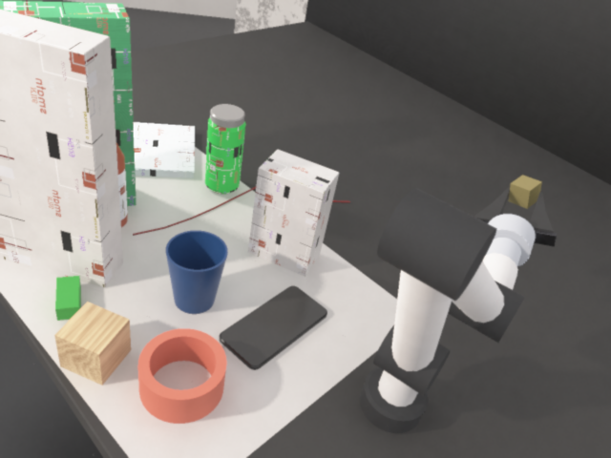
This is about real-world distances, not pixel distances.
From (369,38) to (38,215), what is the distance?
44.69 inches

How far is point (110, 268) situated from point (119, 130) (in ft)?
0.681

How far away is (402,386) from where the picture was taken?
652 mm

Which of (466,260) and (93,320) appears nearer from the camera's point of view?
(466,260)

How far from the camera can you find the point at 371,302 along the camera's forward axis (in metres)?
0.850

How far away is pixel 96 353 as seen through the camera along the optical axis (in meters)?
0.636

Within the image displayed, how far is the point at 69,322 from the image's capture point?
662 millimetres

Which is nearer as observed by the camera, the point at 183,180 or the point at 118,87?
the point at 118,87

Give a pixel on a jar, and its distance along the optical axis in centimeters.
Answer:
[224,148], 93.2 centimeters

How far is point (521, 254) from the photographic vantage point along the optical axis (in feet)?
2.386

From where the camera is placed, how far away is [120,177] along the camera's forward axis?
0.834 meters

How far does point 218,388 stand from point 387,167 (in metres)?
0.650

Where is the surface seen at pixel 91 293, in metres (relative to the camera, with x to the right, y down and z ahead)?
(-0.294, 0.088, 0.778)

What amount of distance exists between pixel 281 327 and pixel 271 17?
1.976m

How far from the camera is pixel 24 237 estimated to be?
761 millimetres

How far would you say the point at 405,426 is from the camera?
2.215ft

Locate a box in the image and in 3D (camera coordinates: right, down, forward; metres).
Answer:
(291, 211), at (-0.020, -0.025, 0.810)

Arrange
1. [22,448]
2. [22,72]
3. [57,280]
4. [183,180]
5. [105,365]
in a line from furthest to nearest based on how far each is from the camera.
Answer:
[22,448] > [183,180] > [57,280] > [105,365] > [22,72]

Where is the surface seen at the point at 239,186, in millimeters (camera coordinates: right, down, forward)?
(-120, -77, 1024)
